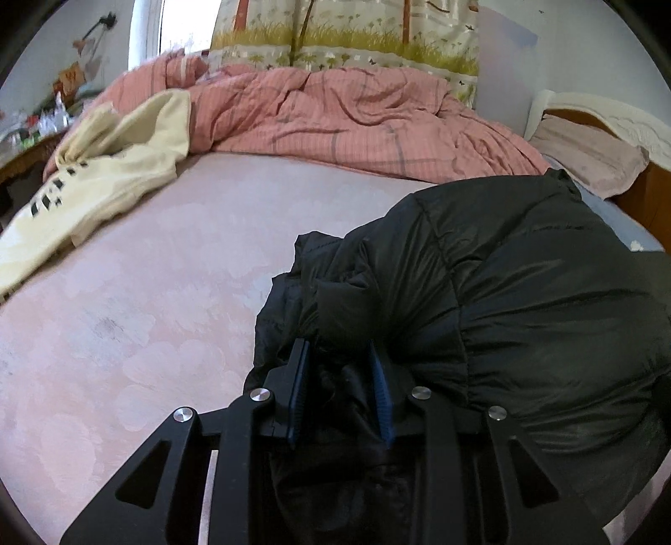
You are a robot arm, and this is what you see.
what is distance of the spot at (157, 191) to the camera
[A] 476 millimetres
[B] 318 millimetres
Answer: B
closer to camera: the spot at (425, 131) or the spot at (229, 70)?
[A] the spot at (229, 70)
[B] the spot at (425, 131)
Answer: B
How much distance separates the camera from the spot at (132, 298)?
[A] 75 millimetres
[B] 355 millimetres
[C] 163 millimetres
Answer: C
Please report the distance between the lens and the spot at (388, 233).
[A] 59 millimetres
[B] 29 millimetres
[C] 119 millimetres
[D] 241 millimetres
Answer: C
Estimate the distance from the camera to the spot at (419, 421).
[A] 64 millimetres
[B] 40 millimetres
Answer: A
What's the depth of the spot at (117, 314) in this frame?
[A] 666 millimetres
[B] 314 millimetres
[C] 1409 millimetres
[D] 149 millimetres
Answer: D
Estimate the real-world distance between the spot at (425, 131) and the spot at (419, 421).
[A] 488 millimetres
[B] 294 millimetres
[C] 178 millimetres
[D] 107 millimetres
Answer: A
